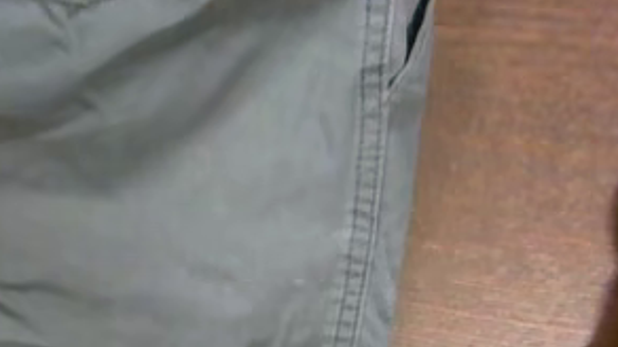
does the spot at pixel x=447, y=104 exceed 16 inches in distance from the camera
True or false?
Answer:
false
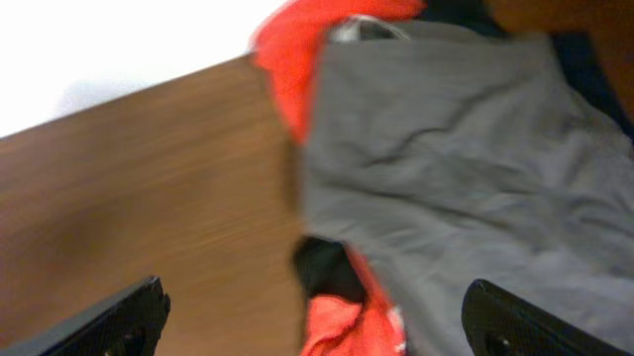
does the spot at pixel x=221, y=56 exceed 10 inches in distance from the camera
True or false?
Answer:
true
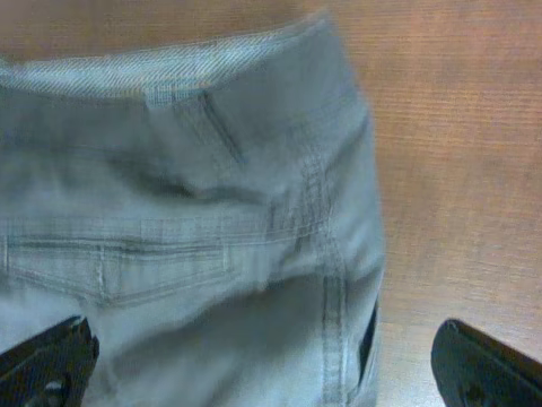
does the spot at pixel x=64, y=84 exceed 6 inches in distance from the camera
True or false?
Answer:
true
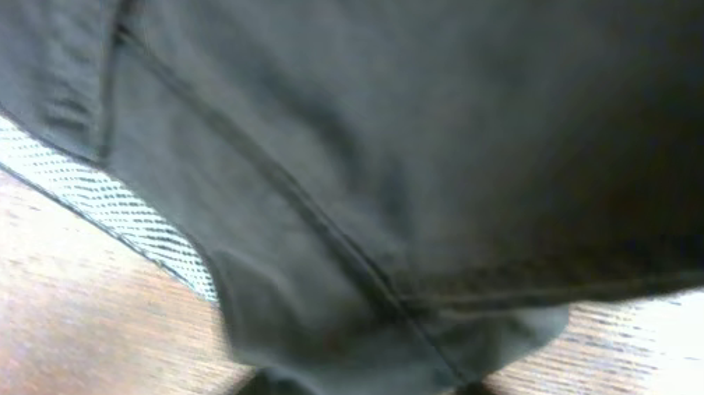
does the spot at pixel x=221, y=140 exceed 1.9 inches in distance from the camera
True or false?
Answer:
true
